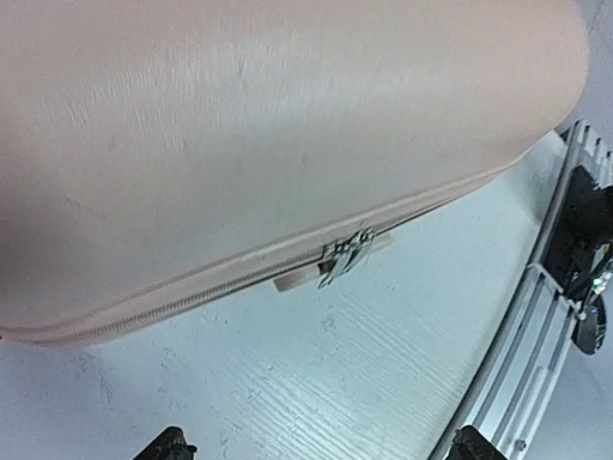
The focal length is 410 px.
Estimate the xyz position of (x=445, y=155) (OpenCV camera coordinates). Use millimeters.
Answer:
(62, -34, 173)

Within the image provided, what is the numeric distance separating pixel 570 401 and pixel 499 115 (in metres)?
0.36

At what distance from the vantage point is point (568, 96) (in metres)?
0.19

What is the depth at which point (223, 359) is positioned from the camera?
0.28m

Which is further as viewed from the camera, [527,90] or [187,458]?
[527,90]

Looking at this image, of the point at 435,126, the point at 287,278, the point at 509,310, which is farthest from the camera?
the point at 509,310

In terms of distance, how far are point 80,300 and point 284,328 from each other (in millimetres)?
191

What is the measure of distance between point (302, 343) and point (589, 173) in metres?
0.47

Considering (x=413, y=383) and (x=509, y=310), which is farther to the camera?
(x=509, y=310)

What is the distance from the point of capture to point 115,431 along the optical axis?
23.8 cm

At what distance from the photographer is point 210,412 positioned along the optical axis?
0.26 m

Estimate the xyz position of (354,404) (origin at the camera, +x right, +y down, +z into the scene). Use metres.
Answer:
(0.037, 0.135, 0.296)

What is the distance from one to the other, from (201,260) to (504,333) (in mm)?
321

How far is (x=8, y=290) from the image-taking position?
10.4cm

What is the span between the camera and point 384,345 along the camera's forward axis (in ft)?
1.05

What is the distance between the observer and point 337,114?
0.12 m

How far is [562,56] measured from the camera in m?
0.17

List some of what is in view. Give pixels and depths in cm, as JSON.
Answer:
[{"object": "luggage", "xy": [252, 104], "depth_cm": 11.0}]
